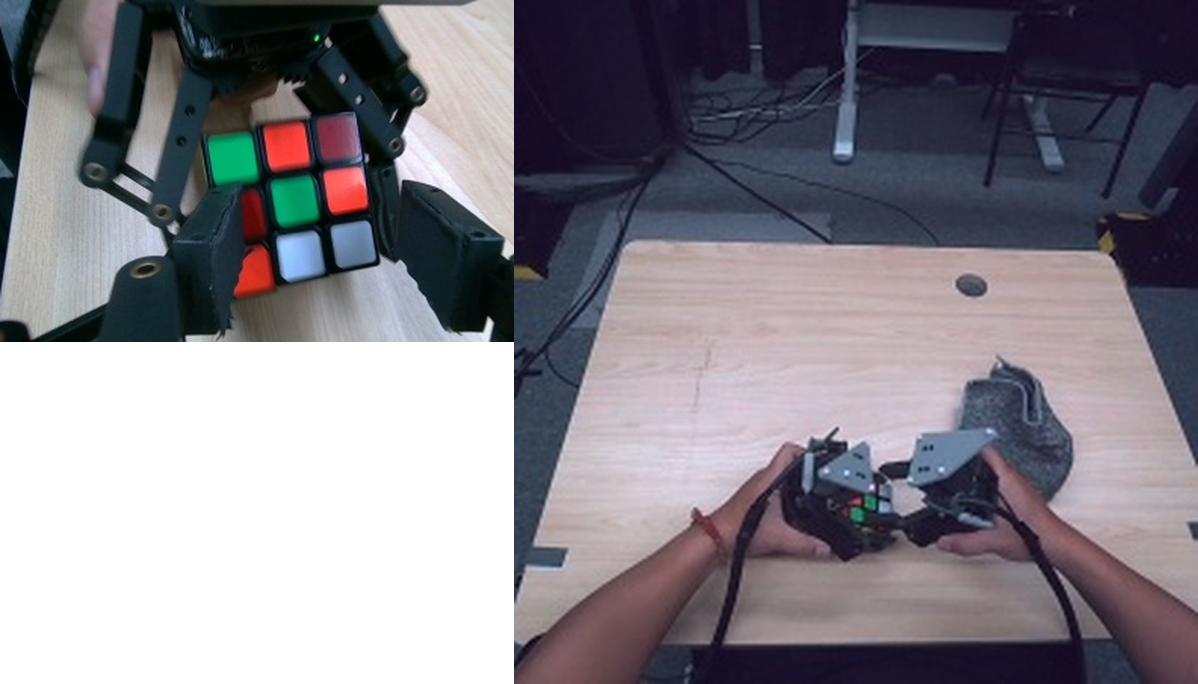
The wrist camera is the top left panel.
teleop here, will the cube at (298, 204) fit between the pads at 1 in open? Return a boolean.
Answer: True
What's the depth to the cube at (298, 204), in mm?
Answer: 93 mm
